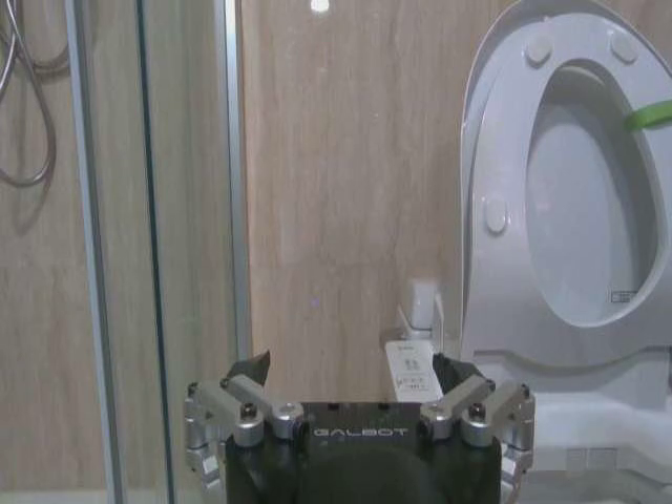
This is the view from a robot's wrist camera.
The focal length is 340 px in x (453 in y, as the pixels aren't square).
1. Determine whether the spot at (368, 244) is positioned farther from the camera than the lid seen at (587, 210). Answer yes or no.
Yes
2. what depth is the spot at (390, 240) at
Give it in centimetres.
The depth is 77.2 centimetres.
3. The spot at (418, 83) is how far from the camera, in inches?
29.4 inches, roughly.
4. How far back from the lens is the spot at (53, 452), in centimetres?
Estimated at 87.6 centimetres.
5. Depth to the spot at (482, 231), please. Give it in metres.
0.403 metres.
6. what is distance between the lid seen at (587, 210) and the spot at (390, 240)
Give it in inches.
Around 14.4 inches.
